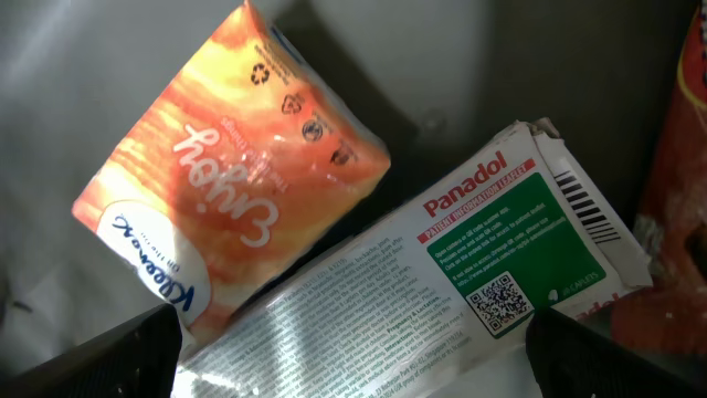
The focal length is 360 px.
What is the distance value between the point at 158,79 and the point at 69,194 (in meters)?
0.054

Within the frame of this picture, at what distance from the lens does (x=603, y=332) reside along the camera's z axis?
104mm

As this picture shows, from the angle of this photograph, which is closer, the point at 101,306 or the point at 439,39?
the point at 439,39

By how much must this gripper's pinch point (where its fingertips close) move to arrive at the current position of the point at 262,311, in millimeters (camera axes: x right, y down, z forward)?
(-25, -3, 3)

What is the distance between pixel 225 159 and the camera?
8.4 cm

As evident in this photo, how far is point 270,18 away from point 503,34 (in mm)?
68

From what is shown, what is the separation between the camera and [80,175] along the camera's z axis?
0.408ft

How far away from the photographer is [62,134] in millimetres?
123

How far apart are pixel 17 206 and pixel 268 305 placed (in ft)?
0.354

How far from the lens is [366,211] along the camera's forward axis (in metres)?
0.113

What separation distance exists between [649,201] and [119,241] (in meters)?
0.140

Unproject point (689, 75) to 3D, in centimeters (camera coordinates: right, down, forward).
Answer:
(8.3, -3.1, 8.9)

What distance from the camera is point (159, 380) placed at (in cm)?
8.6

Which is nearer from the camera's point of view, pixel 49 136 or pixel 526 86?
pixel 526 86

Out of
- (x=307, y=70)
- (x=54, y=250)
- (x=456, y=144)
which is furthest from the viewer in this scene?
(x=54, y=250)

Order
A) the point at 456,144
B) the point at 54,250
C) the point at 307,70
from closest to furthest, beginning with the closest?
1. the point at 307,70
2. the point at 456,144
3. the point at 54,250

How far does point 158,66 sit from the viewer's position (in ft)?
0.378

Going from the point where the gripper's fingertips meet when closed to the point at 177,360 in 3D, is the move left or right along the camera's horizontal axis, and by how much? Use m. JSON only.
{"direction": "left", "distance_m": 0.047}

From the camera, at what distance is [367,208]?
113 millimetres

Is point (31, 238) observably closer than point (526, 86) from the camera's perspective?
No

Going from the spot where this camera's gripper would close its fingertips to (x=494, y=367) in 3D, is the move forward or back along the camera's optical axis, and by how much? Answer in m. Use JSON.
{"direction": "forward", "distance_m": 0.020}

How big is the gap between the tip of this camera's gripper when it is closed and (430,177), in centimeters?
4.9

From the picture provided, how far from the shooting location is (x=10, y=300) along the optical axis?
136mm

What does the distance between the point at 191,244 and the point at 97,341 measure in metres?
0.027

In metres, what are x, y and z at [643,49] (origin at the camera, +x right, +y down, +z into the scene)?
(0.078, -0.041, 0.096)

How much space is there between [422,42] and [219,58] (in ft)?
0.186

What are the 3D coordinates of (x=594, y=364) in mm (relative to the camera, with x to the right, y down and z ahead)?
(47, 32, 70)
